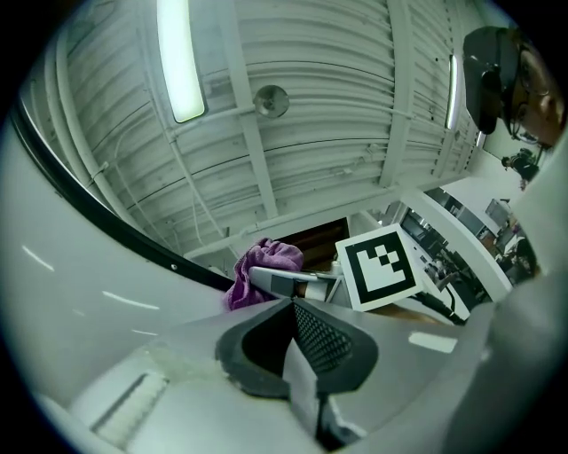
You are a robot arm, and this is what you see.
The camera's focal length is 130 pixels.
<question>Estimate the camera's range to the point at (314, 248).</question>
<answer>185.2 centimetres</answer>
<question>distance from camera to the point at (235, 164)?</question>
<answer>106.3 centimetres</answer>
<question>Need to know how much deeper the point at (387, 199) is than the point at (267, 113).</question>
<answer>103.6 centimetres</answer>
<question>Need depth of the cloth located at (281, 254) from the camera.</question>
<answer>18.7 centimetres</answer>
